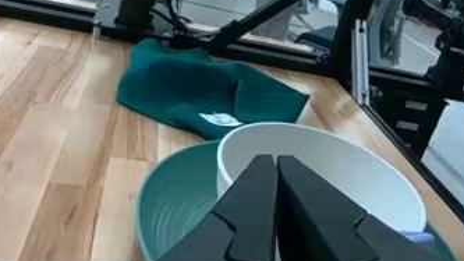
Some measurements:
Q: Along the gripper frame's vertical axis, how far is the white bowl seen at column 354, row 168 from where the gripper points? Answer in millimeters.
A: 130 millimeters down
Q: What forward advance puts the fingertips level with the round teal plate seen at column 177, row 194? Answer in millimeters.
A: 225 millimeters
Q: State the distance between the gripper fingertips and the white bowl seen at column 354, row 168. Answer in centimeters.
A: 29.0 centimeters
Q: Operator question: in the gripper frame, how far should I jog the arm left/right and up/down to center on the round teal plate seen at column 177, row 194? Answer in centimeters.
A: 6.3 centimeters to the left, then 14.4 centimeters down
